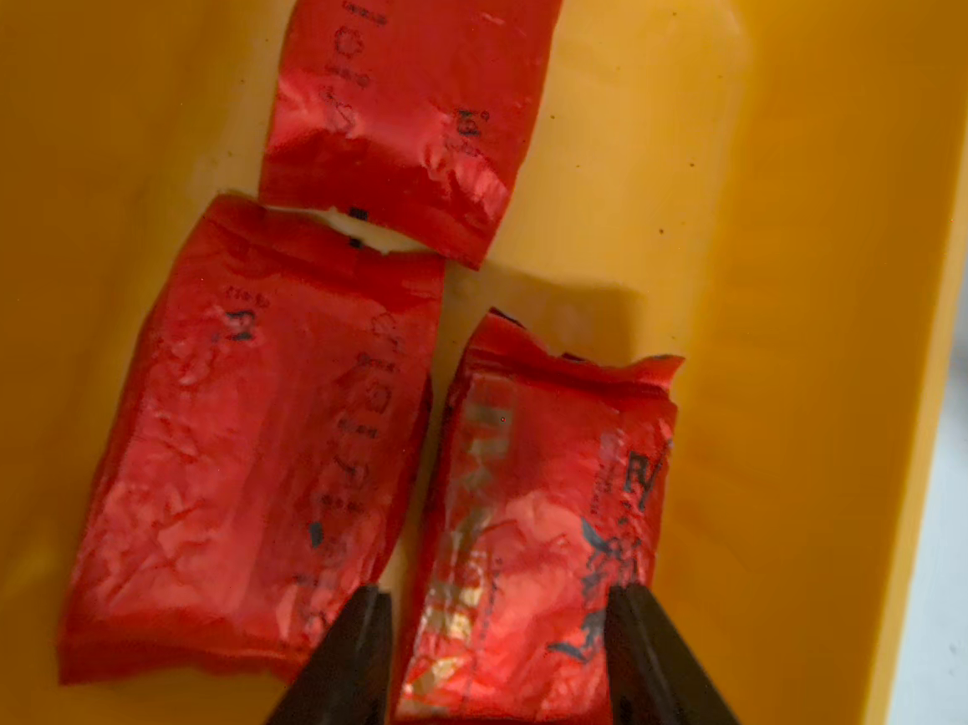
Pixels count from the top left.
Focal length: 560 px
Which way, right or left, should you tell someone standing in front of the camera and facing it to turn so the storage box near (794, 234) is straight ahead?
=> left
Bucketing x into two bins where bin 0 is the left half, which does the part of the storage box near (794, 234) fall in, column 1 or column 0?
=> column 1
